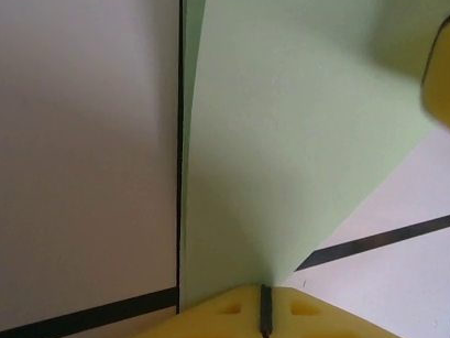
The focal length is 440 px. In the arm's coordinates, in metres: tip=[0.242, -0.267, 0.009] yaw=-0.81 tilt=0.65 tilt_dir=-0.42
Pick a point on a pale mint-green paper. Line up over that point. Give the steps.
Pale mint-green paper: pixel (317, 3)
Going straight down, the gripper lands at: (259, 302)
Error right in the picture ≈ 0.008 m
Error up in the picture ≈ 0.062 m
Picture right, in the arm's axes = (cos(yaw), sin(yaw)) = (cos(-0.81), sin(-0.81)) = (0.689, -0.724)
Picture up, in the arm's axes = (-sin(yaw), cos(yaw)) = (0.724, 0.689)
Move = error right · picture right + error up · picture up = 0.008 · (0.689, -0.724) + 0.062 · (0.724, 0.689) = (0.050, 0.037) m
Goal = tip + move = (0.242, -0.267) + (0.050, 0.037) = (0.292, -0.230) m
Length of the move = √(0.050² + 0.037²) = 0.062 m
Lined up before the move (within 0.02 m)? 0.062 ≥ 0.02, so no
